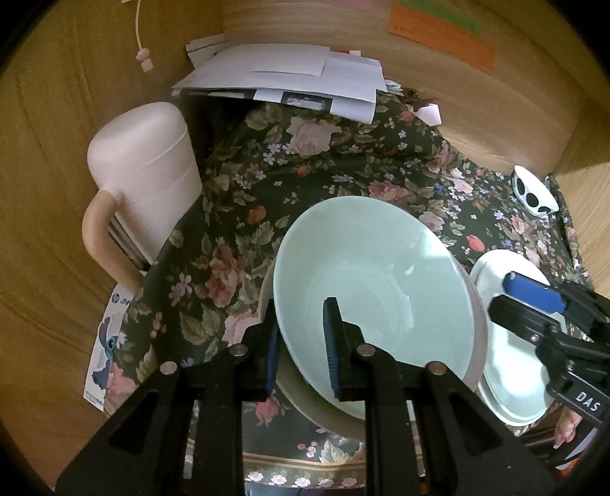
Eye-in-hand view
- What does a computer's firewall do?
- It monitors network traffic and blocks connections that aren't allowed.
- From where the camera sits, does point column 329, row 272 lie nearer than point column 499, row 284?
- Yes.
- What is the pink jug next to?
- The pink jug is next to the dark floral cloth.
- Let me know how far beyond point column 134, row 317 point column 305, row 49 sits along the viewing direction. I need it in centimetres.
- 9.8 cm.
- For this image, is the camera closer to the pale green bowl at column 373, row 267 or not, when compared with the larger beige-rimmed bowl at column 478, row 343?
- No.
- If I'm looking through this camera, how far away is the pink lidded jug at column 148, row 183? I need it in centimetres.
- 12.2 cm.
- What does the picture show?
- Black gripper jaws reach toward a pale green bowl on a dark floral cloth, with a pale pink jug, papers and other dishes around it.
